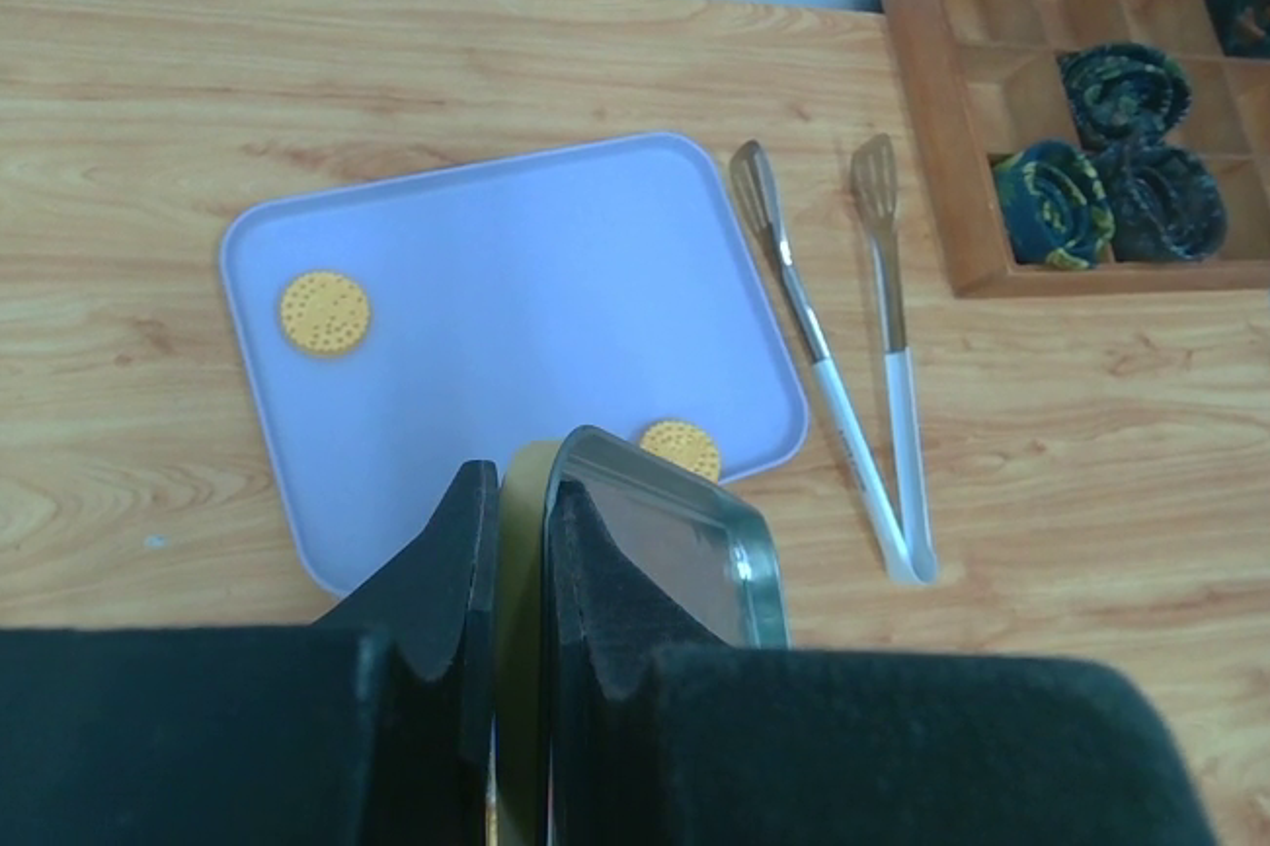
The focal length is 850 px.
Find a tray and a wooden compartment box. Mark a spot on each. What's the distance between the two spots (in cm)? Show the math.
Tray: pixel (553, 269), depth ≈ 50.2 cm
Wooden compartment box: pixel (993, 6), depth ≈ 63.9 cm
Offset in the image plane ≈ 40.8 cm
Depth offset = 63.9 - 50.2 = 13.7 cm
Distance = √(offset in the image plane² + depth offset²) = √(40.8² + 13.7²) = 43.0 cm
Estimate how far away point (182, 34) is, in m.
0.485
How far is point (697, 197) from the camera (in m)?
0.541
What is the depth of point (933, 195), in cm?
59.1
